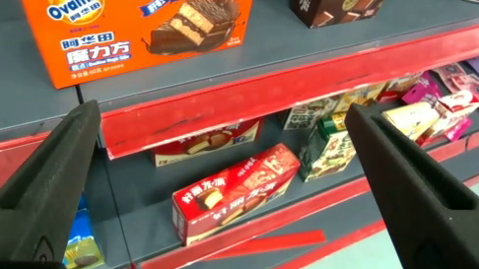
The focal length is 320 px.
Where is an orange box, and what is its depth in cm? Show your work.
Location: (135, 7)
Edge pixels: (27, 16), (247, 16)
Apparent size = 247 - 27 = 220 px
True size ≈ 16.8 cm
Distance from the camera = focal length · true size / apparent size = 320 · 16.8 / 220 = 24.4 cm
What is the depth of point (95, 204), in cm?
60.2
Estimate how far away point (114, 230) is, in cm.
57.5
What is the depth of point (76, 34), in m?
0.227
